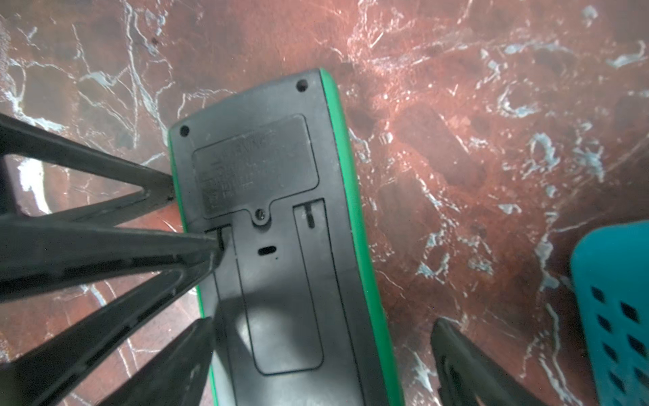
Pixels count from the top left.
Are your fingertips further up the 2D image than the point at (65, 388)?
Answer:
Yes
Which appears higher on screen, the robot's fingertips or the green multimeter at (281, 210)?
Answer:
The green multimeter at (281, 210)
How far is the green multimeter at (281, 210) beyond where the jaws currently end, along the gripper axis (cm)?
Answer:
About 2.1 centimeters
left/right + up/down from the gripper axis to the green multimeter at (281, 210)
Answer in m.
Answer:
Left by 0.017 meters, up by 0.041 meters
